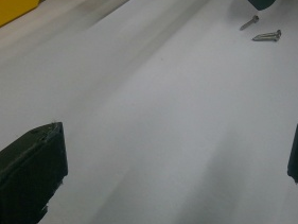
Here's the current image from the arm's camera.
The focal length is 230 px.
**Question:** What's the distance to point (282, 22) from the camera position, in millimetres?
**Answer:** 230 millimetres

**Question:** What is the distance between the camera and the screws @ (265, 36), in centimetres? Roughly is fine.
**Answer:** 21 centimetres

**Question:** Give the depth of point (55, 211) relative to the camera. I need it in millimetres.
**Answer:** 122 millimetres

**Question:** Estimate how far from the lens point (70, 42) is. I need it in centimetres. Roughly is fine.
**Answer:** 20 centimetres

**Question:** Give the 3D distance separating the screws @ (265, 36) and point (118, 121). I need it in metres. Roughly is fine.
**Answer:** 0.16 metres

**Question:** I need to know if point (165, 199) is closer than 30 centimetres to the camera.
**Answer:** yep

